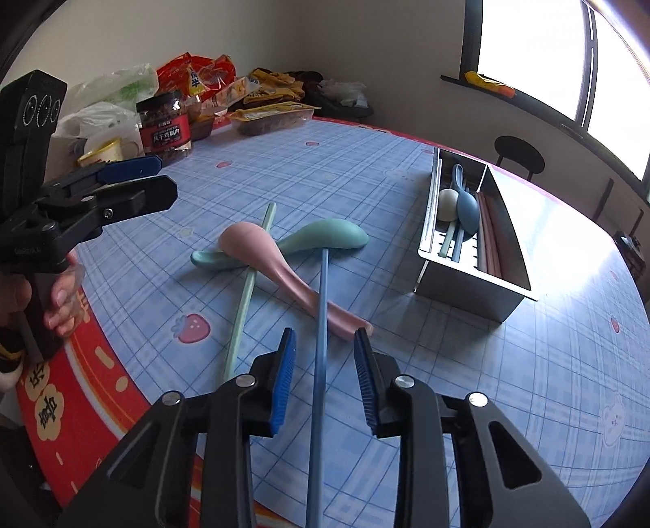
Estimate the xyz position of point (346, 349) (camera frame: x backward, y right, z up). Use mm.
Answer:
(-148, 14, -48)

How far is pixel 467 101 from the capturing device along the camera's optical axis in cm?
82.3

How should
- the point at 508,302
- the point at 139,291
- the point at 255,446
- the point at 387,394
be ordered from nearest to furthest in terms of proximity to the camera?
the point at 387,394 < the point at 255,446 < the point at 508,302 < the point at 139,291

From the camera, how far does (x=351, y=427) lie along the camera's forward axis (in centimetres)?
11.3

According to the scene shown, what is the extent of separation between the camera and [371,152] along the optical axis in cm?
38.6

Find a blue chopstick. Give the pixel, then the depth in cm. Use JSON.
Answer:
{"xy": [322, 308], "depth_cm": 15.4}

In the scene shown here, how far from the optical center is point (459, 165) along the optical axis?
308mm

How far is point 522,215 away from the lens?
284mm

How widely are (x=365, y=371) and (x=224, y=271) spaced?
0.464 ft

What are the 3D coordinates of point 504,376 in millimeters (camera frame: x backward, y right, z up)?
(-127, 124, -73)

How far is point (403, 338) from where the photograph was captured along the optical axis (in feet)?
0.50

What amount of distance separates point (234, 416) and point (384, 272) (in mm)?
157

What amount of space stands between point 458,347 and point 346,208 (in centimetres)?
17.4

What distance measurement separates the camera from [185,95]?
527mm

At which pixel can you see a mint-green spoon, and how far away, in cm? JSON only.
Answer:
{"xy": [325, 240], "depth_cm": 19.6}

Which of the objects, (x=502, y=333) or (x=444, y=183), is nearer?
(x=502, y=333)

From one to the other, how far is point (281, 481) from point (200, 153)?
1.616 feet

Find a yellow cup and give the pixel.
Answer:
(101, 154)

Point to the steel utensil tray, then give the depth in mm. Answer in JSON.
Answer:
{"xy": [466, 284], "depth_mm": 150}

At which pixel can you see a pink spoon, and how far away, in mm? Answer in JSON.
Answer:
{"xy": [260, 252], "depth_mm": 175}

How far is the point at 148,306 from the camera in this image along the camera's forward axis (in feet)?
0.53

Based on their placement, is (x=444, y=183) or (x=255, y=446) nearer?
(x=255, y=446)

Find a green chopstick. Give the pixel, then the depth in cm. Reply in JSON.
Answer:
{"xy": [248, 284], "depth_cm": 16.7}
